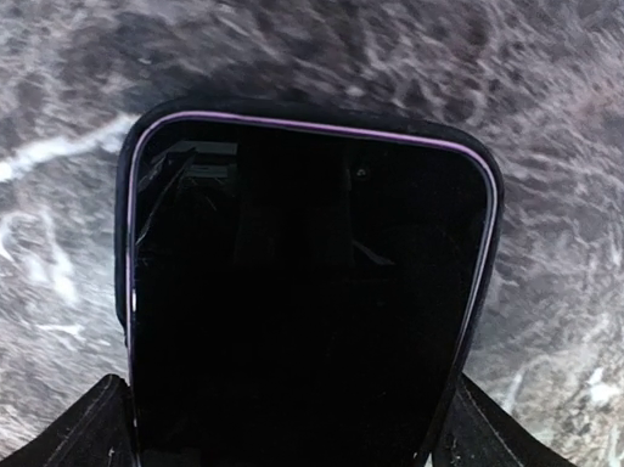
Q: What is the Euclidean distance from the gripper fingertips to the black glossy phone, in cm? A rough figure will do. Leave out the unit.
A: 4
